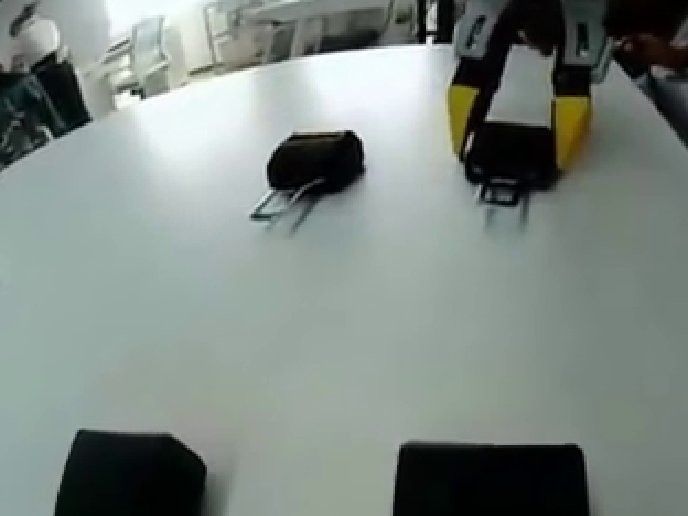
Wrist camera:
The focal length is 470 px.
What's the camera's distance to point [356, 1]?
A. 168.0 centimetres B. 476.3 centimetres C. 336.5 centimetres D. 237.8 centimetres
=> A
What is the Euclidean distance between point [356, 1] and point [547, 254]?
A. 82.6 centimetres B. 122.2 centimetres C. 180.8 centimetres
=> C
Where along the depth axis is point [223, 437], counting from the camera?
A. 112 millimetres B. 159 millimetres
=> B
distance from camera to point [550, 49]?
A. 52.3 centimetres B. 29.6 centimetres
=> B
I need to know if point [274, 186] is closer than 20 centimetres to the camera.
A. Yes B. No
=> B
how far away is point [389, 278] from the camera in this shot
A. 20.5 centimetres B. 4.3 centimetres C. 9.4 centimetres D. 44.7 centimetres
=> A
